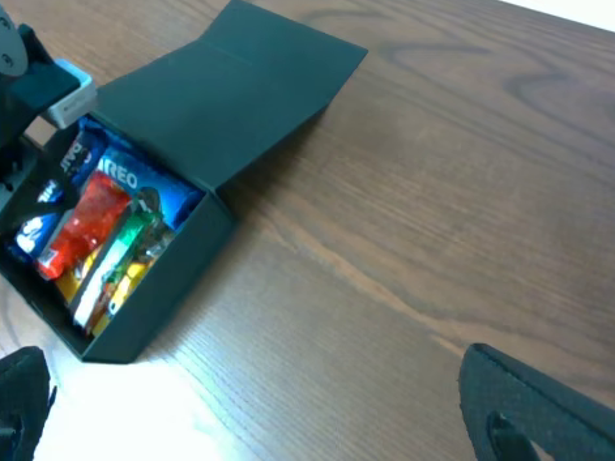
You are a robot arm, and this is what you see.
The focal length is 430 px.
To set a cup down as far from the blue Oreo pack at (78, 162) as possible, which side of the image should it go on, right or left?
right
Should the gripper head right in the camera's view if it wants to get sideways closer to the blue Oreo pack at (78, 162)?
no
